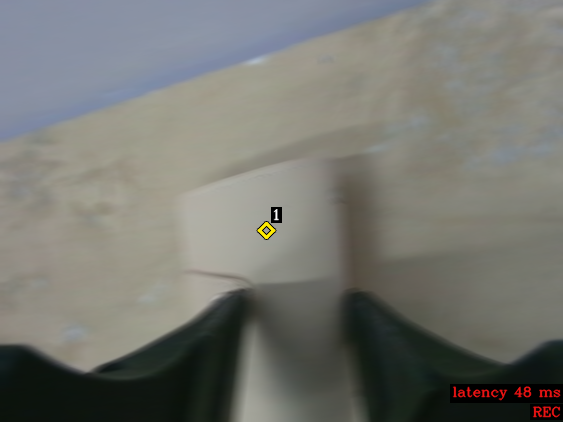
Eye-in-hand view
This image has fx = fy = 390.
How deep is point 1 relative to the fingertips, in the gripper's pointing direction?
Around 1.5 cm forward.
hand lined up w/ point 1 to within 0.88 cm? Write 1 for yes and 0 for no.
0
